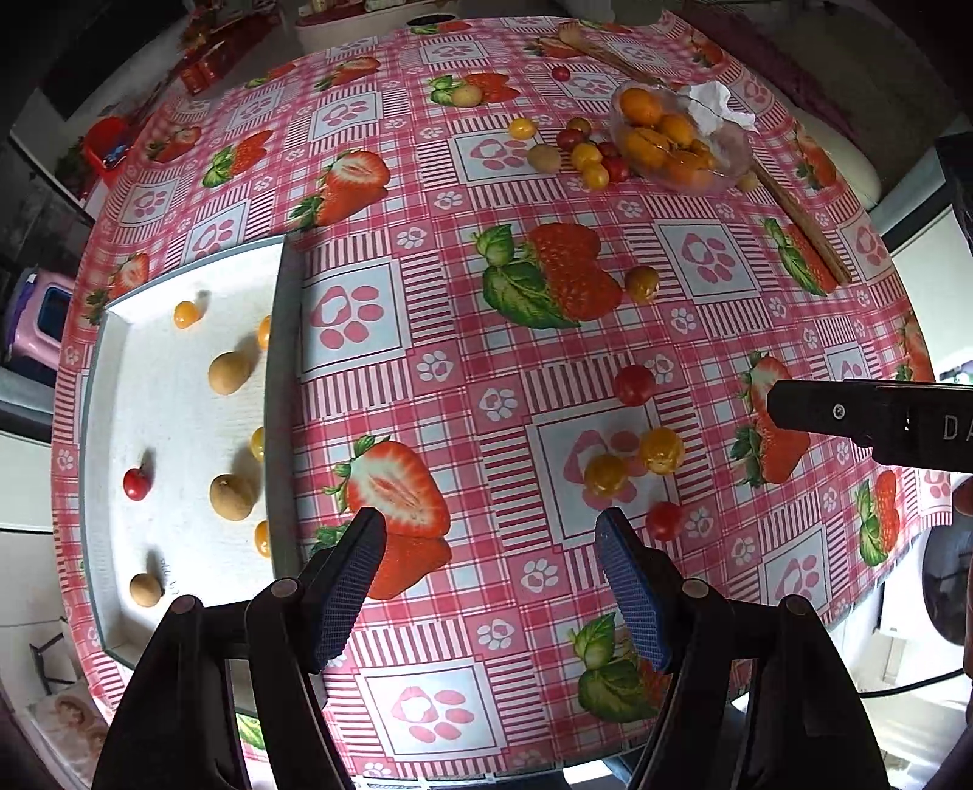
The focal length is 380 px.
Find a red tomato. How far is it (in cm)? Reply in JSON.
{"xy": [633, 385], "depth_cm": 18.7}
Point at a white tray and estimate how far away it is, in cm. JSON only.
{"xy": [187, 552], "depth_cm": 17.5}
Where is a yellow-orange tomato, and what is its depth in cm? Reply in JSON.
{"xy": [660, 448], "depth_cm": 17.8}
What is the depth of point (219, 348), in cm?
20.6
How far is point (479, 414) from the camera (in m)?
0.201
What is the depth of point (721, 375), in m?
0.206
